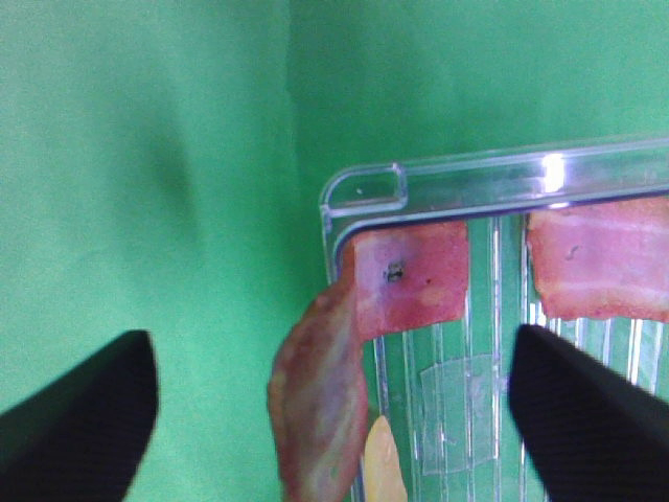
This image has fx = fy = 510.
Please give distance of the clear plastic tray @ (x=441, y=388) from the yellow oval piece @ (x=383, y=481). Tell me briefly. 41 mm or so.
